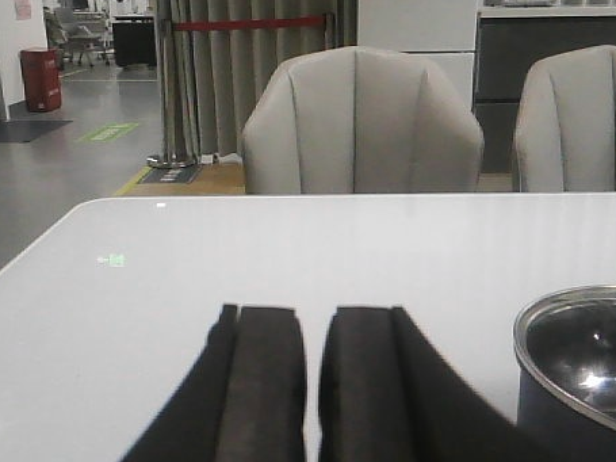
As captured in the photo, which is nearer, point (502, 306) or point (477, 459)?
point (477, 459)

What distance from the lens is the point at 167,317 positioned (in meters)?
0.59

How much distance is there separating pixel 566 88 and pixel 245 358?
1379 mm

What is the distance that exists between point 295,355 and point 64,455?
14.84 inches

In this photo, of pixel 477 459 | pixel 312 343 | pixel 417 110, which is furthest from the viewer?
pixel 417 110

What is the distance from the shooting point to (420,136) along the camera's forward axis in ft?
4.42

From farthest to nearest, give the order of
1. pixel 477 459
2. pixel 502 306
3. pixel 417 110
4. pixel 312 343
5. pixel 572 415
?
pixel 417 110 > pixel 502 306 > pixel 312 343 > pixel 572 415 > pixel 477 459

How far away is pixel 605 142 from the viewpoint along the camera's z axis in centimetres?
135.6

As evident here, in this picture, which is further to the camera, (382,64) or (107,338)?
(382,64)

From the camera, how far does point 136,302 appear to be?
0.62 metres

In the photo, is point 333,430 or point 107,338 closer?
point 333,430

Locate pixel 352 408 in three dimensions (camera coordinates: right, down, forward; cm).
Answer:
(0.6, 2.4, 9.4)

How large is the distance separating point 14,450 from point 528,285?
46.6cm

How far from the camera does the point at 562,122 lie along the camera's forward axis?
133.0cm

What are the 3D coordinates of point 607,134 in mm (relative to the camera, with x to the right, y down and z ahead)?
(613, -197, 1356)

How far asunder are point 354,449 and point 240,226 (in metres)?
0.73

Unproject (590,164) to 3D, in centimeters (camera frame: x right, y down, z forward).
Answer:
(57.7, -13.6, 135.2)

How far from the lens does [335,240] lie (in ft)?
2.54

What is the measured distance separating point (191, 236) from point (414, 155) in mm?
701

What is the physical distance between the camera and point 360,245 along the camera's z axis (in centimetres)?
75.5

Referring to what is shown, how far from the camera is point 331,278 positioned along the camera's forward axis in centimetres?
67.4

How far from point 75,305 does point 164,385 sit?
0.514ft

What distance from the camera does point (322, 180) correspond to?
1.40 m
